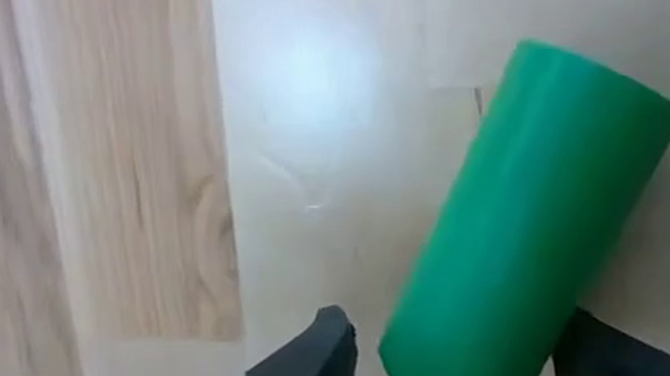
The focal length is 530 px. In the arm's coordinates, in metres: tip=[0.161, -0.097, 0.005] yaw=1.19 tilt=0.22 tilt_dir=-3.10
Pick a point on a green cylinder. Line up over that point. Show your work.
Green cylinder: at (527, 234)
Going straight down, the gripper lands at: (452, 335)
Error right in the image ≈ 0.011 m
Error up in the image ≈ 0.025 m
Image right, in the arm's axes = (cos(yaw), sin(yaw)) = (cos(1.19), sin(1.19)) = (0.372, 0.928)
Image up, in the arm's axes = (-sin(yaw), cos(yaw)) = (-0.928, 0.372)
Move = error right × image right + error up × image up = 0.011 × (0.372, 0.928) + 0.025 × (-0.928, 0.372) = (-0.019, 0.020) m
Target = tip + move = (0.161, -0.097) + (-0.019, 0.020) = (0.142, -0.077) m
Distance to move = √((-0.019)² + 0.020²) = 0.028 m
Lined up before moving (within 0.02 m)? 0.028 ≥ 0.02, so no
